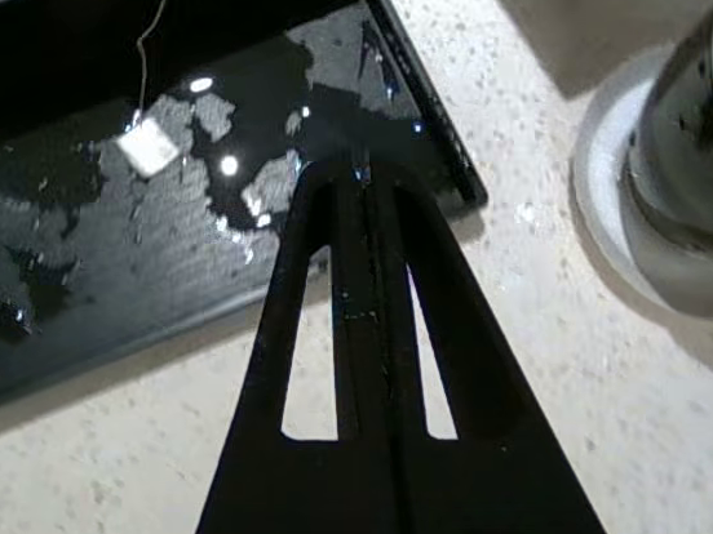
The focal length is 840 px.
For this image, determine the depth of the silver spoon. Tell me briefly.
I can't tell, because I don't see any silver spoon.

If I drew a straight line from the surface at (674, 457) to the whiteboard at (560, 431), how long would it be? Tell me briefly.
I'd need a view that shows the whiteboard, and this one doesn't.

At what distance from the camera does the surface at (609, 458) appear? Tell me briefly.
I'd estimate 31.8 cm.

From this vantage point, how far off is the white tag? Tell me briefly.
The depth is 31.5 cm.

